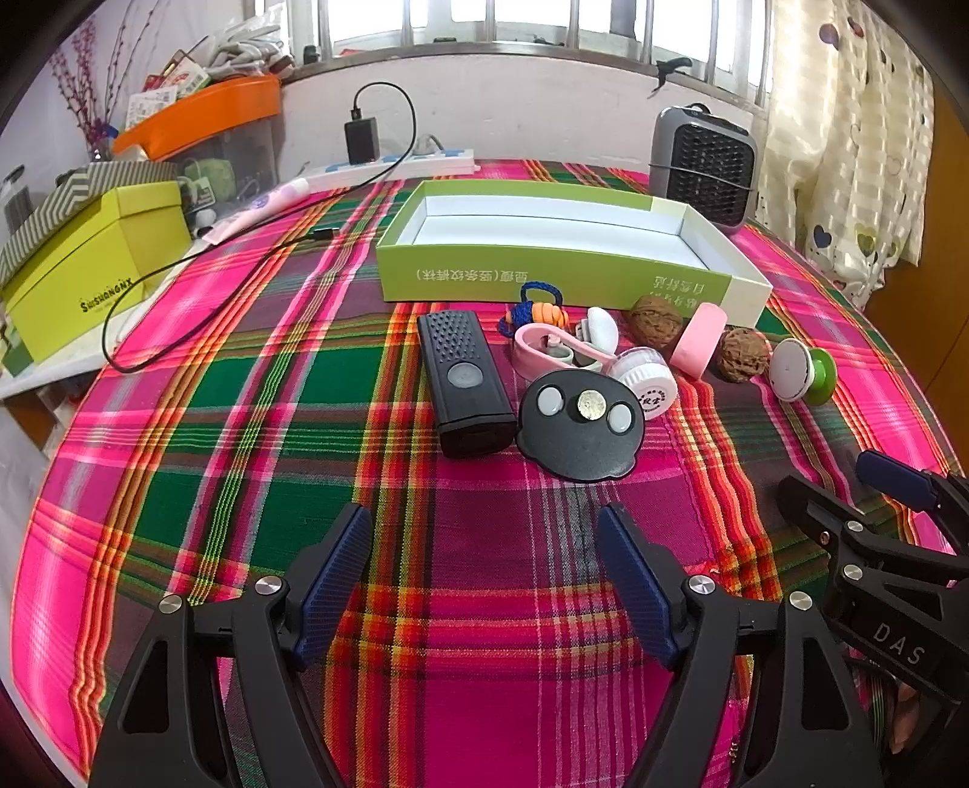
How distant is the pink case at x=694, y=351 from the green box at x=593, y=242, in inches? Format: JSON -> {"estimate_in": 6.0}
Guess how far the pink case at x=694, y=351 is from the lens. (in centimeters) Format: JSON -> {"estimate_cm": 15.2}
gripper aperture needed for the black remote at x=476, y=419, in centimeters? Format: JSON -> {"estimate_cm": 2.5}
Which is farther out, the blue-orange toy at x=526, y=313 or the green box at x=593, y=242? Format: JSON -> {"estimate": "green box"}
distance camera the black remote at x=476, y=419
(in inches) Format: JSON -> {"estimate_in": 4.8}
